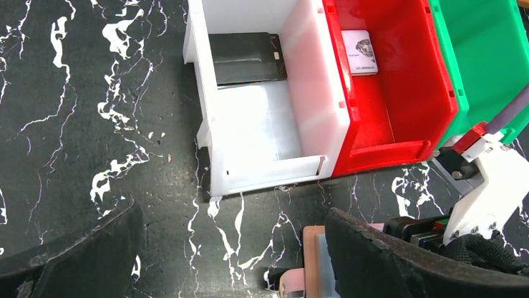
the white bin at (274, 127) lateral side vs the fingertips = right
the white bin offset from the gripper tips along pointing direction = 167 mm
